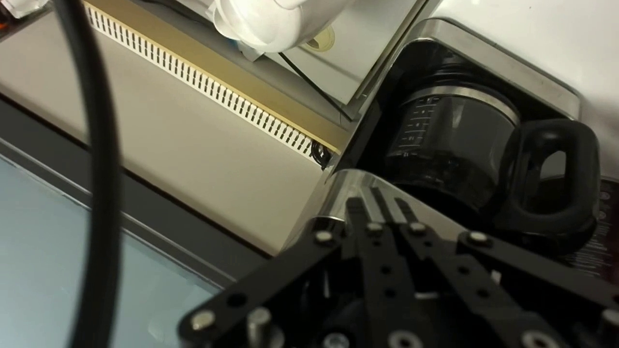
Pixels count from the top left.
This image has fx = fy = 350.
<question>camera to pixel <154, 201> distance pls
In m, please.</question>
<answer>0.549 m</answer>
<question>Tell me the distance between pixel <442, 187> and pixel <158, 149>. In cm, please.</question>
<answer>46.0 cm</answer>
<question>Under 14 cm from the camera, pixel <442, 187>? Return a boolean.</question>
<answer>false</answer>
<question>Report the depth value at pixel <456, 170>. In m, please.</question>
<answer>0.318 m</answer>
